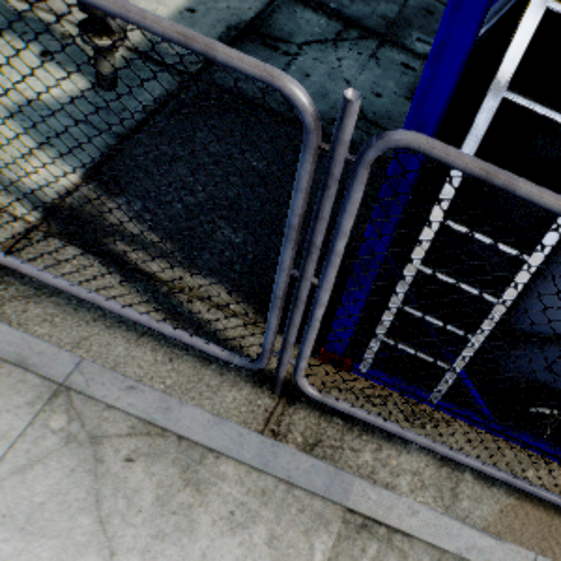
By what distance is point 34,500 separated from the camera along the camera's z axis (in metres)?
3.31

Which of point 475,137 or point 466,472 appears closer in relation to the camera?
point 475,137

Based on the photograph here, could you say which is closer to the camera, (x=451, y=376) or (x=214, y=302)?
(x=451, y=376)

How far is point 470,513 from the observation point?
3.44 metres

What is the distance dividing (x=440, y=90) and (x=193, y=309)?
2374 mm

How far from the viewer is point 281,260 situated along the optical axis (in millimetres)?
2818

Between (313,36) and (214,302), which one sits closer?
(214,302)

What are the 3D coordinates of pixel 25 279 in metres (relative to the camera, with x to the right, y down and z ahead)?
(-1.53, 0.00, 4.10)

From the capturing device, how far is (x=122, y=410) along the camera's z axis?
3.64 m

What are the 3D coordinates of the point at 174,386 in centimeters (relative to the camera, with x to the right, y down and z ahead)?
(-60, 64, 376)

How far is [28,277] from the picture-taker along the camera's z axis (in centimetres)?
412

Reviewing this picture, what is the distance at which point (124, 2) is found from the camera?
2220 millimetres

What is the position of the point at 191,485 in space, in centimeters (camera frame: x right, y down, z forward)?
(-46, 113, 342)

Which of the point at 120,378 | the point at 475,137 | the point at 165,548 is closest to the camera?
the point at 475,137

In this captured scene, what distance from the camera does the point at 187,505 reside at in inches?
132

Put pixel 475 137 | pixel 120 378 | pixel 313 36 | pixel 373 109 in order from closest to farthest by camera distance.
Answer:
pixel 475 137, pixel 120 378, pixel 373 109, pixel 313 36

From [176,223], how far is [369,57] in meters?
3.04

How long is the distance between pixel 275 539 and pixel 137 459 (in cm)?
88

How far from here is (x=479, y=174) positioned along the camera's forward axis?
6.56 feet

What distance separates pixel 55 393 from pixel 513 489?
2790mm

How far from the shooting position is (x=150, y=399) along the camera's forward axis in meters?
3.70

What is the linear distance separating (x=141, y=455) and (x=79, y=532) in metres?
0.47

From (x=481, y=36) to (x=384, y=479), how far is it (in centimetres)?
249
